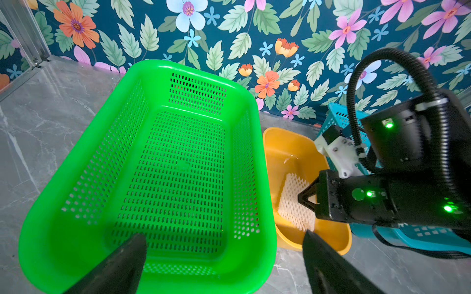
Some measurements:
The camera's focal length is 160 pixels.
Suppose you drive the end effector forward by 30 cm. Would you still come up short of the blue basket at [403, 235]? no
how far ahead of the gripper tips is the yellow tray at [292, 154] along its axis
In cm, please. 32.9 cm along the approach axis.
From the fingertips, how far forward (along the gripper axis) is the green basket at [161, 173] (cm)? Roughly 19.6 cm ahead of the tips.
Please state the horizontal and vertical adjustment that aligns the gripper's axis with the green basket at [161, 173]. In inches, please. It's 4.9 in to the left and 3.6 in down in the gripper's frame.
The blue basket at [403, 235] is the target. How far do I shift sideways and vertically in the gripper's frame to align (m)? The sideways and vertical offset from the gripper's axis to the blue basket at [403, 235] is 0.293 m to the right and 0.157 m down.
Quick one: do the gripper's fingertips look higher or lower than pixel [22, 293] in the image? The gripper's fingertips are higher in the image.
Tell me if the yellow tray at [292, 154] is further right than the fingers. yes
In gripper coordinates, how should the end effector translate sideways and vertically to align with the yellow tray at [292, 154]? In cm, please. Aligning the claw with the yellow tray at [292, 154] in the end effector's frame takes 17.5 cm to the right and 13.0 cm down.
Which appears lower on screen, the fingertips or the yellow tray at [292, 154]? The fingertips are lower in the image.
